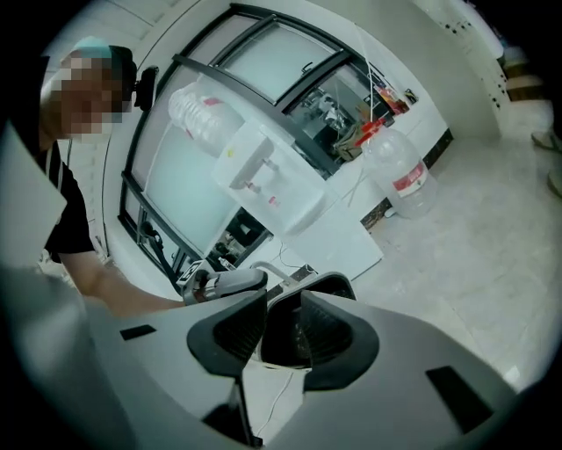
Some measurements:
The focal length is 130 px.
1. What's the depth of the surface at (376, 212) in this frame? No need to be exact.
Around 74 centimeters.
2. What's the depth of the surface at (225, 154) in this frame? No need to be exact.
Around 46 centimeters.
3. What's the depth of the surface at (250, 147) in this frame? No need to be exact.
Around 44 centimeters.
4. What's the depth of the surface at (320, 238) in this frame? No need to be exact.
Around 54 centimeters.
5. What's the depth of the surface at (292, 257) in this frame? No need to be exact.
Around 93 centimeters.
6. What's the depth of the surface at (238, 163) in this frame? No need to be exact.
Around 47 centimeters.
